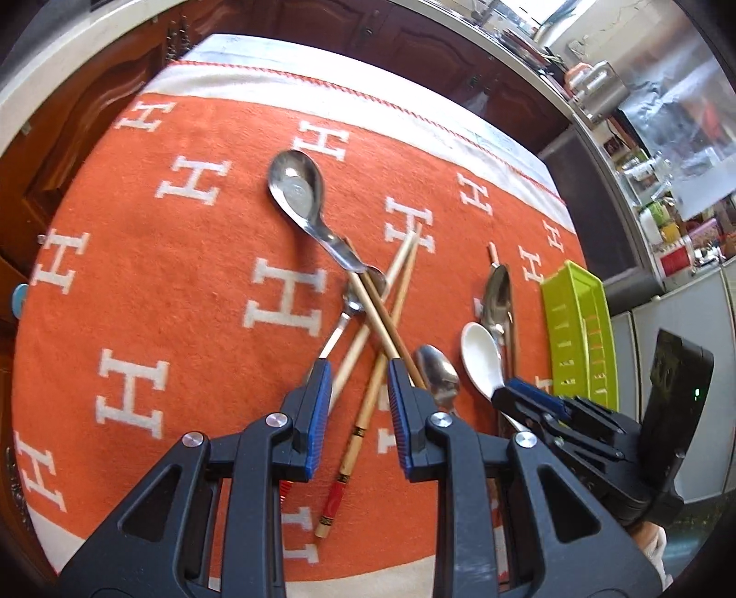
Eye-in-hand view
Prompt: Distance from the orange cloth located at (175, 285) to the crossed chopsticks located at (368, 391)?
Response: Around 0.133 meters.

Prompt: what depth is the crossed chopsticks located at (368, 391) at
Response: 0.164 meters, roughly.

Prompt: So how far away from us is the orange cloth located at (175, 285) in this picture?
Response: That's 0.143 meters.

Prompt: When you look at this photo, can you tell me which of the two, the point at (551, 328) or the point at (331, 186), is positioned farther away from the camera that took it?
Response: The point at (551, 328) is the farther one.

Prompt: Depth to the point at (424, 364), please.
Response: Approximately 0.181 meters.

